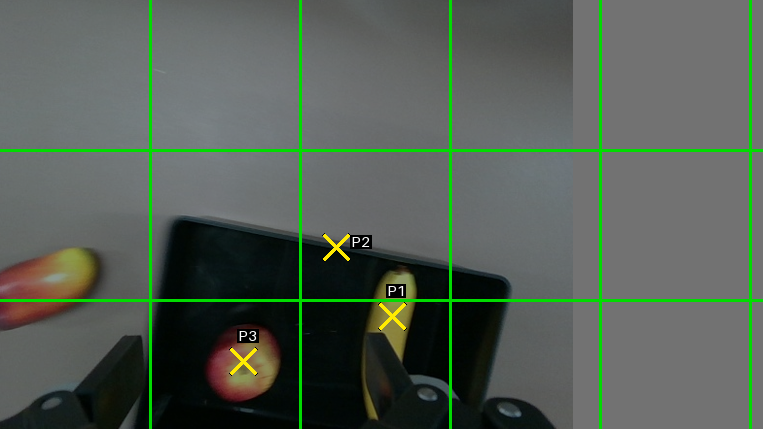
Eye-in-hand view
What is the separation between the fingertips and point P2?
21.5 centimetres
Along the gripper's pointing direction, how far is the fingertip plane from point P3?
20.0 centimetres
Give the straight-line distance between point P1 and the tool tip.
27.2 centimetres
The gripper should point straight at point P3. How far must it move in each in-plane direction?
2.6 centimetres left, 11.6 centimetres down
